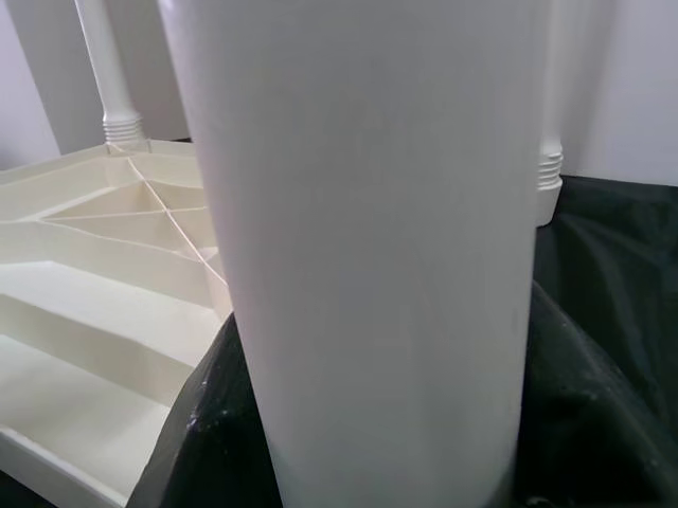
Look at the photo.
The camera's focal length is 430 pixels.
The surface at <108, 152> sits 0.433 m from the camera.
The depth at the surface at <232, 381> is 0.060 m.
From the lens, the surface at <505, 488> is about 0.060 m away.
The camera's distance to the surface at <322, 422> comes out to 0.055 m.
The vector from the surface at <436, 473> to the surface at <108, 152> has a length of 0.469 m.
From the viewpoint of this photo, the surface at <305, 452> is 0.058 m away.
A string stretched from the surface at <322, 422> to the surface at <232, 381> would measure 0.014 m.
